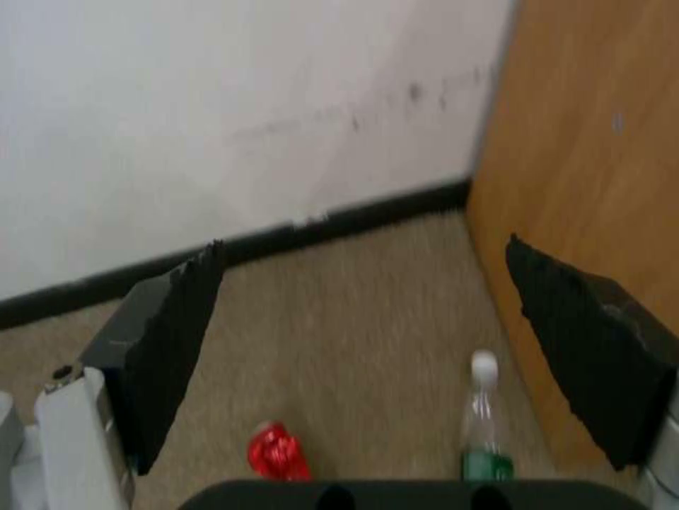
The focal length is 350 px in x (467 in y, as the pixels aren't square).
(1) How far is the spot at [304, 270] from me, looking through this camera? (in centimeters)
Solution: Around 57.9 centimeters
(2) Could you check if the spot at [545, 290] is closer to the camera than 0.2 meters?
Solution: Yes
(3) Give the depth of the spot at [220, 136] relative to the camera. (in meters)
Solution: Around 0.410 meters
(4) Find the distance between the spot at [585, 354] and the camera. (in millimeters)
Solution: Around 89 millimeters
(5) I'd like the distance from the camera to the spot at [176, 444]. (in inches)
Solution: Around 19.4 inches
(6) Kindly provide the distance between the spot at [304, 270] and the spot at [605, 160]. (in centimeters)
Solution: Around 41.6 centimeters
